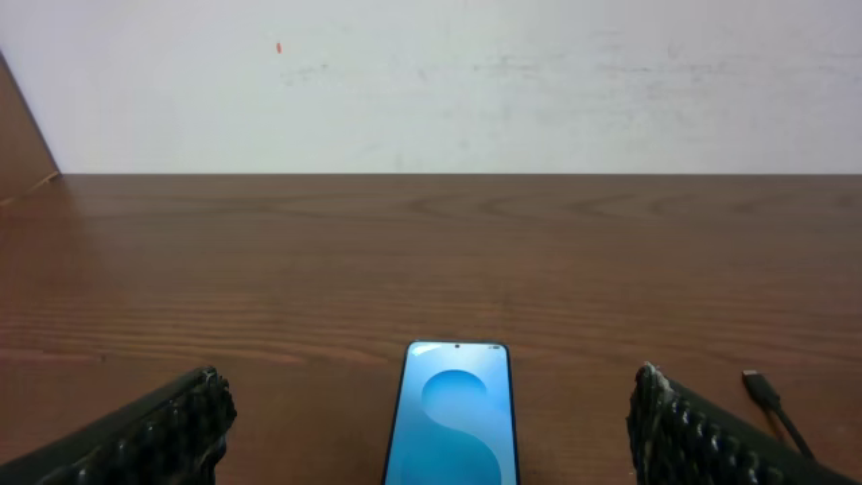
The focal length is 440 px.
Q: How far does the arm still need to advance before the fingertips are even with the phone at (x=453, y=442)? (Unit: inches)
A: around 4.2in
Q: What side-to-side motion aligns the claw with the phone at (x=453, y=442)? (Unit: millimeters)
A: right: 12mm
